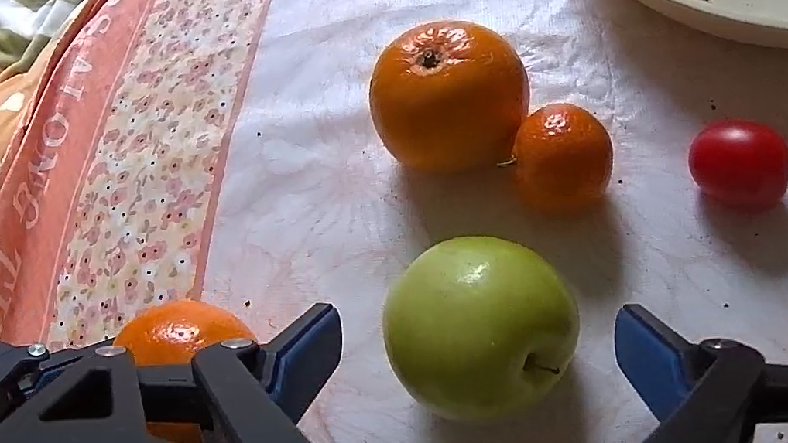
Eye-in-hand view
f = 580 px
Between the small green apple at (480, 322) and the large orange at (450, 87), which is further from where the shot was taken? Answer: My answer is the large orange.
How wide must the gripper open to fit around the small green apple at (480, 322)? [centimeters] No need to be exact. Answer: I'd estimate 5 cm.
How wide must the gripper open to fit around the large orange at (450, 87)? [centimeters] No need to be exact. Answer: Somewhere near 6 cm.
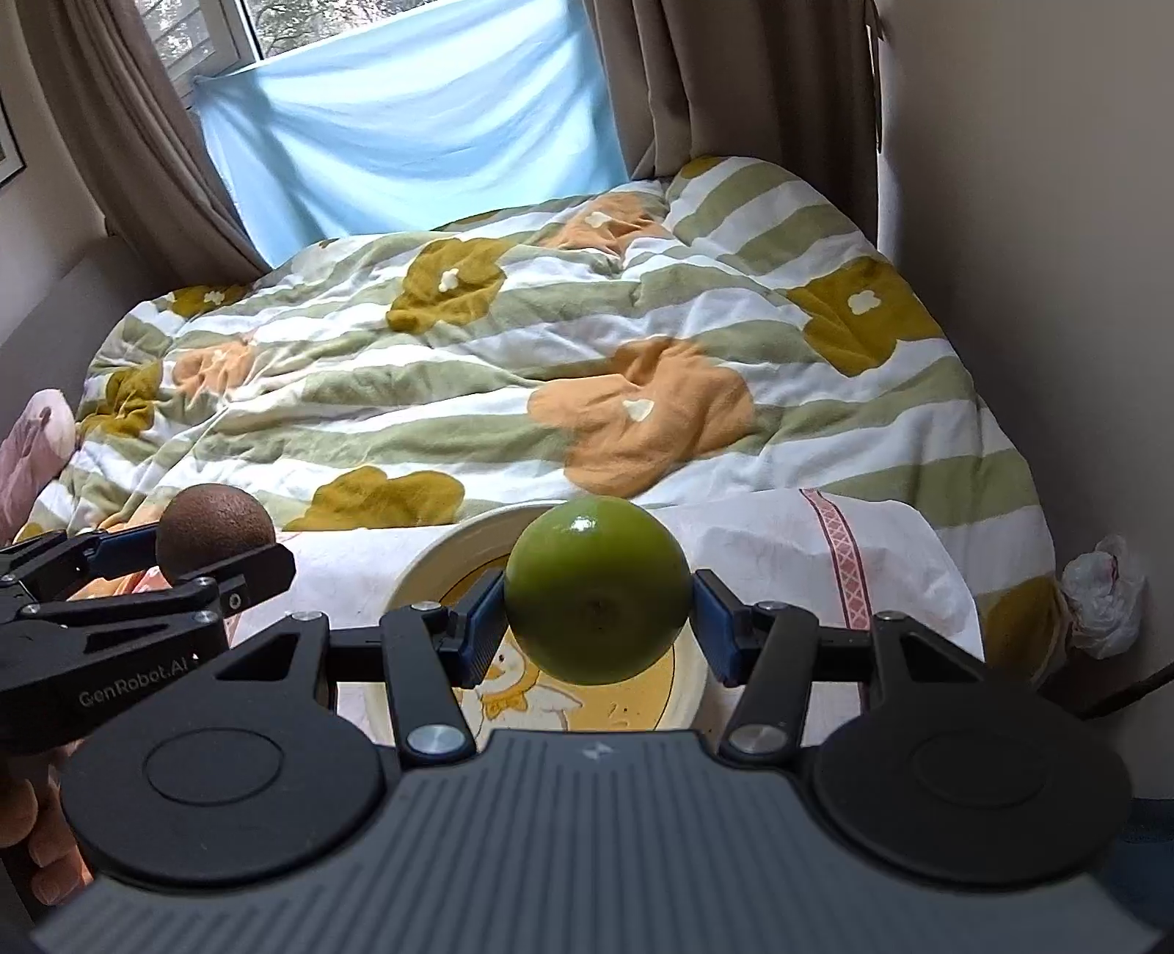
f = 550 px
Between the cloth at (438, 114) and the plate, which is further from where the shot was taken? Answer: My answer is the cloth.
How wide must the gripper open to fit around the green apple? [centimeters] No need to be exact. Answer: I'd estimate 5 cm.
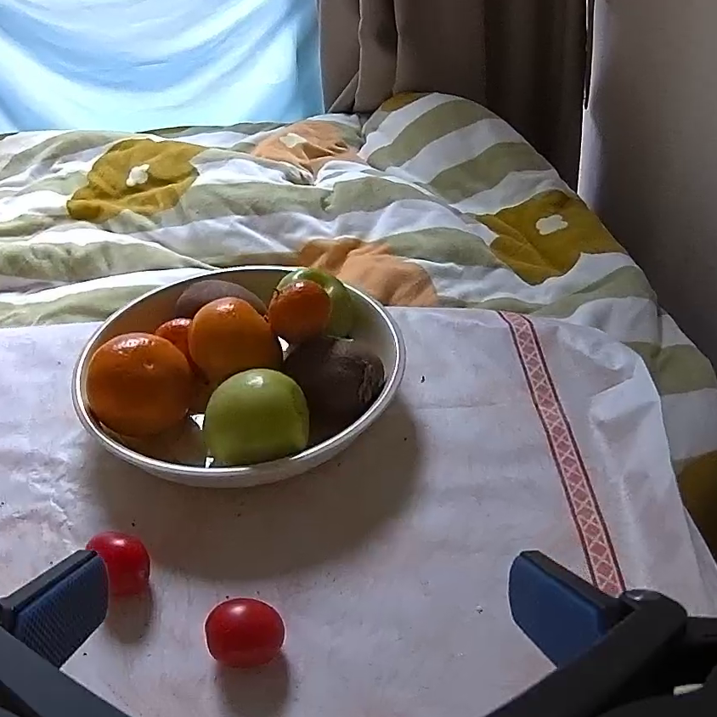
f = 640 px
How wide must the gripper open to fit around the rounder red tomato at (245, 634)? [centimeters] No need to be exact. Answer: I'd estimate 3 cm.
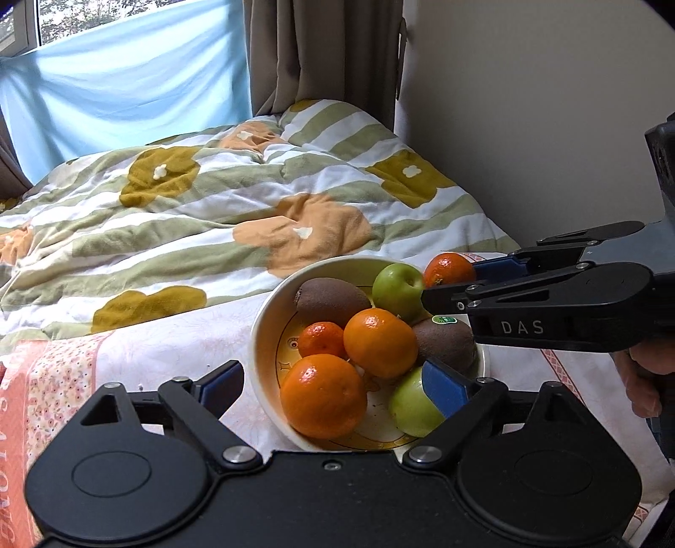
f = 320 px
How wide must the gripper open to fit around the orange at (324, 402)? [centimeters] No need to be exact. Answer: I'd estimate 6 cm.
